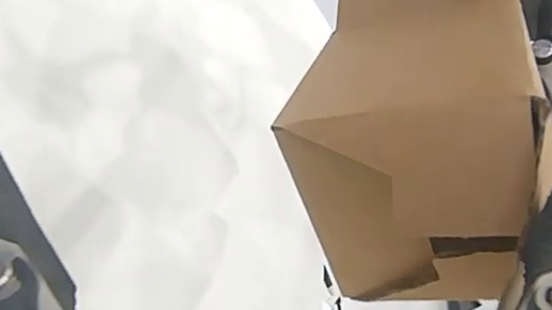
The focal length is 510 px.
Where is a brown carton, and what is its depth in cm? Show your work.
Position in the image: (415, 139)
Opposite edges: (290, 169), (545, 99)
Span in the image = sqrt((545 - 290)^2 + (169 - 99)^2) = 264 px
Physical span: about 7.7 cm
Distance from the camera = focal length * physical span / span in the image = 510 * 7.7 / 264 = 14.9 cm
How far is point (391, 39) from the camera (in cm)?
18.4
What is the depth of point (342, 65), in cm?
18.1
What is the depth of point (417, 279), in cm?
17.8
